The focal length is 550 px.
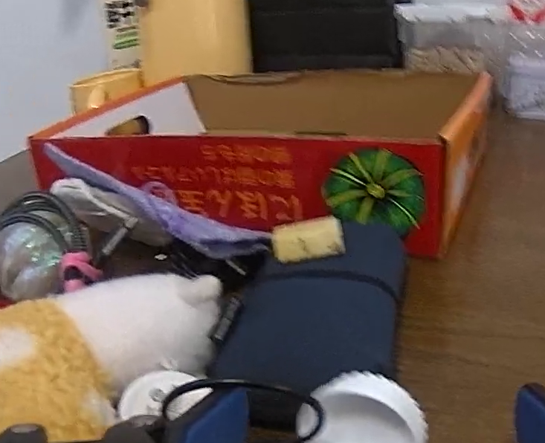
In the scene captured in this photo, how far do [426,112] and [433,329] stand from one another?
297 millimetres

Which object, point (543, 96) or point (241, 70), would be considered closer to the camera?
point (543, 96)

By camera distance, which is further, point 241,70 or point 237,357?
point 241,70

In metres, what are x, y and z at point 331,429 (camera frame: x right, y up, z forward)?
(0.018, -0.067, 0.170)

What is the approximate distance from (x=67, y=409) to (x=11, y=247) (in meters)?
0.18

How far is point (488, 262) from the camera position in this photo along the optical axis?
0.30 metres

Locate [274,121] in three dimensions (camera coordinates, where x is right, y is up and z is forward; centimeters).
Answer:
(0.1, 10.4, 57.1)

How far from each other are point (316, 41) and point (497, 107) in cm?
24.8

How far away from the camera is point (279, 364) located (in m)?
0.20

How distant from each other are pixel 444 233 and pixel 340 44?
0.44 m

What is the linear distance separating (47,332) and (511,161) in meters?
0.40

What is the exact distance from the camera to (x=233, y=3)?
0.64 meters

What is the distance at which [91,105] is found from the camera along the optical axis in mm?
614

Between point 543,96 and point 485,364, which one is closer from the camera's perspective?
point 485,364

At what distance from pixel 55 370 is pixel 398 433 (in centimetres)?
11.7

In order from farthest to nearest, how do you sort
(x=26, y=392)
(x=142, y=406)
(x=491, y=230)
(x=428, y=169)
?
(x=491, y=230) > (x=428, y=169) > (x=142, y=406) > (x=26, y=392)

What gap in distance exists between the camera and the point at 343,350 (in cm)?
20.0

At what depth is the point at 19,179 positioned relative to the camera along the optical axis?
0.59m

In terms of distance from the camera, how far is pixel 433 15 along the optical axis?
1.922 feet

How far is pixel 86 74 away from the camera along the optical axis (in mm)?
1056

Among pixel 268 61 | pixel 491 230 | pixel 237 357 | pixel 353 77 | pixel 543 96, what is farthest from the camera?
pixel 268 61

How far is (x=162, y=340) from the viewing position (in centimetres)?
21.0

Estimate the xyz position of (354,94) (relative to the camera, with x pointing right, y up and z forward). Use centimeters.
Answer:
(7.6, 12.2, 52.0)
